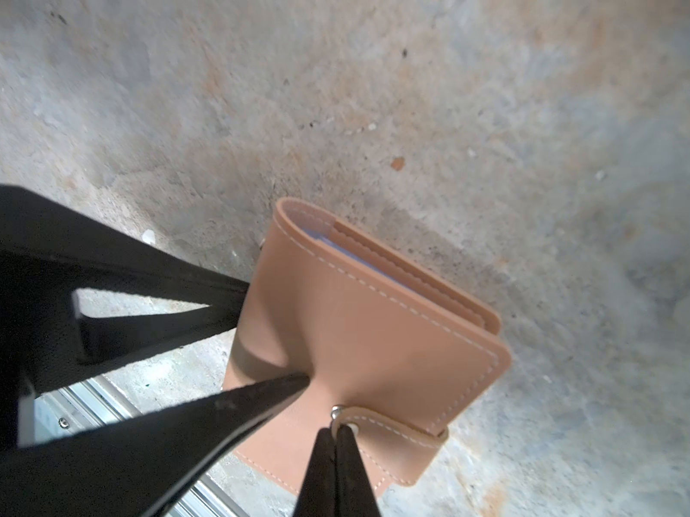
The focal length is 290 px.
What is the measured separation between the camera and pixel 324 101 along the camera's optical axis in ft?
0.292

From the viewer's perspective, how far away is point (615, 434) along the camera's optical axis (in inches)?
3.40

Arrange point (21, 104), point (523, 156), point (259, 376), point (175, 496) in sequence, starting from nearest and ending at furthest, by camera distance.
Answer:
point (175, 496) → point (523, 156) → point (259, 376) → point (21, 104)

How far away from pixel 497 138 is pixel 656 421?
0.277ft

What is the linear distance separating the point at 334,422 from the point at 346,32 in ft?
0.349

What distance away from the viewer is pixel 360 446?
0.302ft

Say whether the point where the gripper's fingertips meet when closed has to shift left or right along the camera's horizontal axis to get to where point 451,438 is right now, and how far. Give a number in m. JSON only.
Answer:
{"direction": "right", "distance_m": 0.045}

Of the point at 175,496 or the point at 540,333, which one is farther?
the point at 540,333

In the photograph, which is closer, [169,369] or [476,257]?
[476,257]

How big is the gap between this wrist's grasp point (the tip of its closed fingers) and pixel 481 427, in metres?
0.055

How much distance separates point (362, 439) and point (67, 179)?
181 mm

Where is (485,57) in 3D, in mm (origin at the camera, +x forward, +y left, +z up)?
(74, -33, 44)

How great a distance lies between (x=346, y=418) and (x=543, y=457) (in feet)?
0.220

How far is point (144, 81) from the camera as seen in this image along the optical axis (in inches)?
4.30

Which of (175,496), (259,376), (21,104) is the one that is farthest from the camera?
(21,104)

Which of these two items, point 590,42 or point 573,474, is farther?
point 573,474

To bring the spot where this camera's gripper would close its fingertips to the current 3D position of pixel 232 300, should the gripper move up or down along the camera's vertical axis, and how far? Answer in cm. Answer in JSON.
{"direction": "up", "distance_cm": 4.2}

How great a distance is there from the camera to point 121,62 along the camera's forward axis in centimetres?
11.0

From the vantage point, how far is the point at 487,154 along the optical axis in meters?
0.079

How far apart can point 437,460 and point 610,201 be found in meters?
0.098

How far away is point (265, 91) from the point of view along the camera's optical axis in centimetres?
9.4

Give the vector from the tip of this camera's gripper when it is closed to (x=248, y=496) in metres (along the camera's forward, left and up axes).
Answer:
(0.078, 0.054, -0.082)

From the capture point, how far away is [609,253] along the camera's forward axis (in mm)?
76

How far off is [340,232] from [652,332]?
0.280 feet

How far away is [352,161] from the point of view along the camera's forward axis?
91 millimetres

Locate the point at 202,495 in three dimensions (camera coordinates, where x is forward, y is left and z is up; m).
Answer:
(0.185, 0.098, -0.153)

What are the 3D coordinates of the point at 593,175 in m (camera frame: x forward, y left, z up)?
(0.073, -0.058, 0.018)
